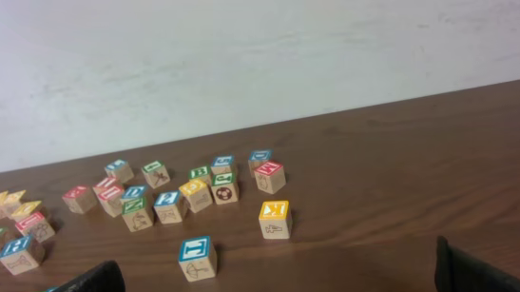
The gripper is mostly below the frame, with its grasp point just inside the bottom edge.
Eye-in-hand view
Along the camera's viewing axis, the wooden block near (194, 189) is 16.0 in out.
Measured against the claw, the wooden block near (194, 189) lies left.
The lateral offset of the cube near (23, 252) from the gripper fingertips is 11.6 in to the left.
The approach-axis offset between the TCP and the cube near (23, 252) is 8.4 in.
